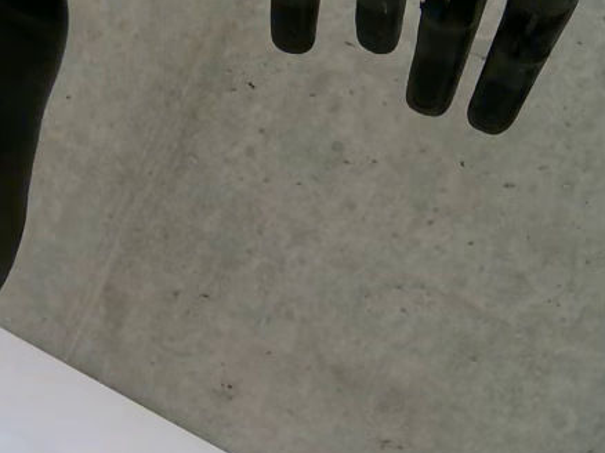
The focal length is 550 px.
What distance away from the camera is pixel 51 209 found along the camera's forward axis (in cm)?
69.2

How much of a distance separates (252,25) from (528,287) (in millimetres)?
446

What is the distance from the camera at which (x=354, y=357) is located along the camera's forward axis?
0.66m

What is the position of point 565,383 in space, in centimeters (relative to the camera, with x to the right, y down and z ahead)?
(30.1, 18.0, 63.1)

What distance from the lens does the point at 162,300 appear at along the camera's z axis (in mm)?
680

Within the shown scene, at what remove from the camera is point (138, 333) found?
684 millimetres

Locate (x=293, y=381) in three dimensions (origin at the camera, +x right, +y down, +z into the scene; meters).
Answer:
(-0.011, 0.192, 0.665)

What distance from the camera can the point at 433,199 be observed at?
64.2cm

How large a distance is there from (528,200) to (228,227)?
0.35 metres

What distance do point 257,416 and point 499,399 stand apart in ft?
0.95

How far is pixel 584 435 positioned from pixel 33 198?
73.3 cm

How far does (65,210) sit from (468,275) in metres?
0.51

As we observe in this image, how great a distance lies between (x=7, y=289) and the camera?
69.9 cm

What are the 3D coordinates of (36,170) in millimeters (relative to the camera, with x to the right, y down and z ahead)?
(-347, -73, 693)

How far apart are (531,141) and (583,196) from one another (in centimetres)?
8.4

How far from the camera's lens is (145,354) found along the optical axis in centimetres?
68.4

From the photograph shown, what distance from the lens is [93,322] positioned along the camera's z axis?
2.263ft

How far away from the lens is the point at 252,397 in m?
0.67
